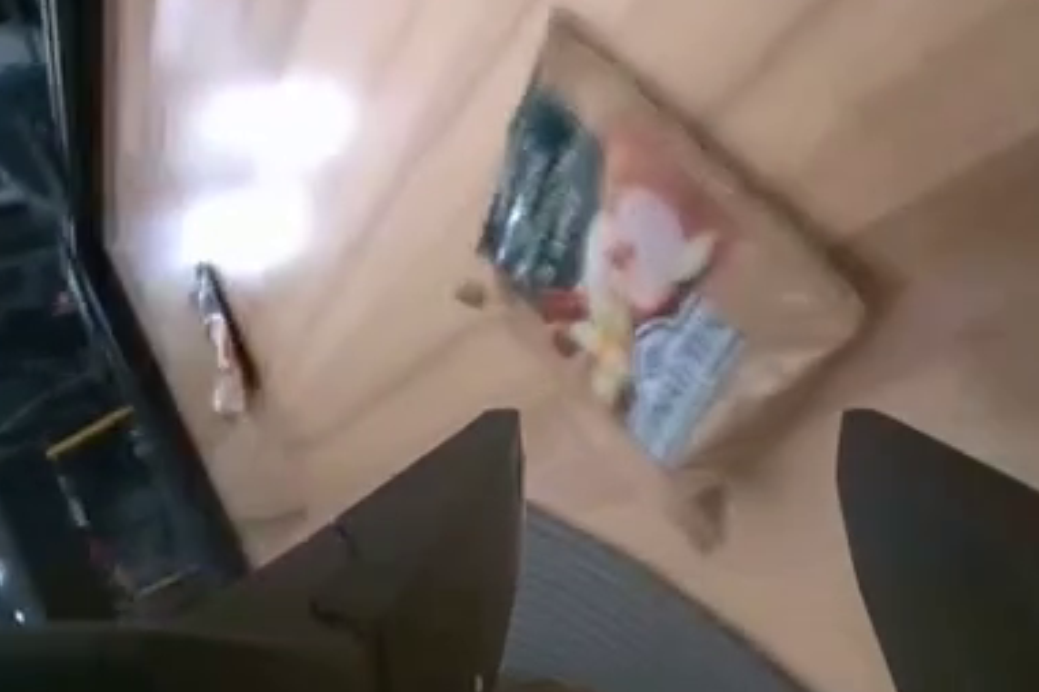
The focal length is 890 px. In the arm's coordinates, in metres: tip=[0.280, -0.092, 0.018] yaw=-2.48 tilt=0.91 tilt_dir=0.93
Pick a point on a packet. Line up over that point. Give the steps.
Packet: at (683, 301)
Spot straight below the gripper: (833, 364)
Gap right in the image ≈ -0.024 m
Gap up in the image ≈ 0.001 m
Image right, in the arm's axes = (cos(yaw), sin(yaw)) = (cos(-2.48), sin(-2.48)) = (-0.789, -0.614)
Image up, in the arm's axes = (-sin(yaw), cos(yaw)) = (0.614, -0.789)
Move = gap right × image right + gap up × image up = -0.024 × (-0.789, -0.614) + 0.001 × (0.614, -0.789) = (0.020, 0.014) m
New position = tip + move = (0.280, -0.092) + (0.020, 0.014) = (0.300, -0.078) m
Length of the move = √(0.020² + 0.014²) = 0.024 m
Lined up before the move (within 0.02 m)? 0.024 ≥ 0.02, so no
